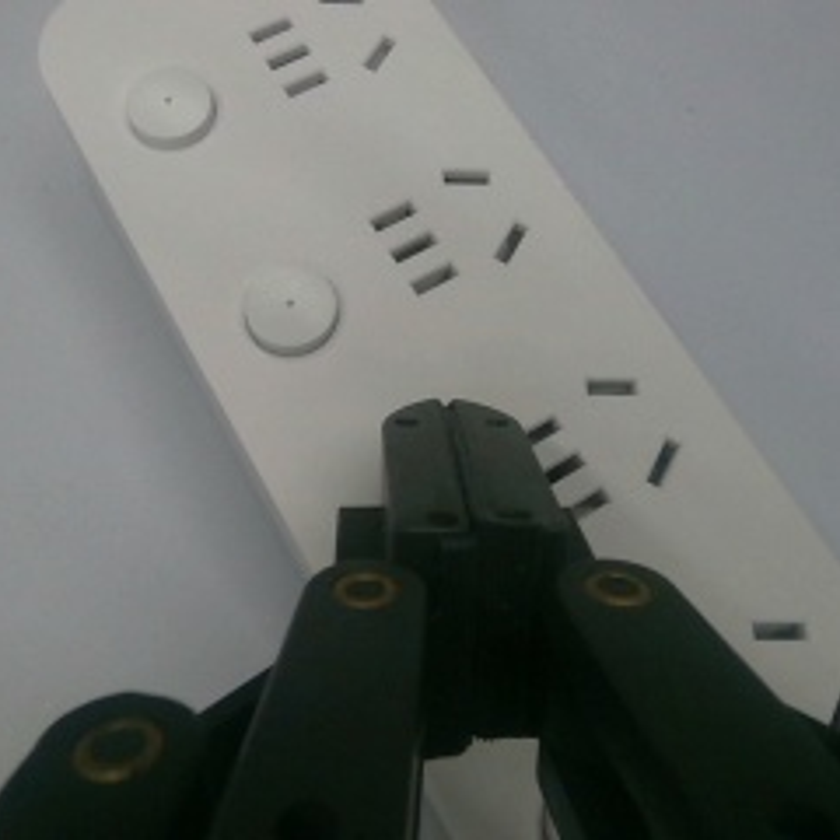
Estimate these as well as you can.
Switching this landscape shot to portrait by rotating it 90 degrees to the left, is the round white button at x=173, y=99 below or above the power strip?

below

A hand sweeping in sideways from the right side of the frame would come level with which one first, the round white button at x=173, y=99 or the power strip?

the power strip

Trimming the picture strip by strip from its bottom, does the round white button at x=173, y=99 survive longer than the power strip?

yes

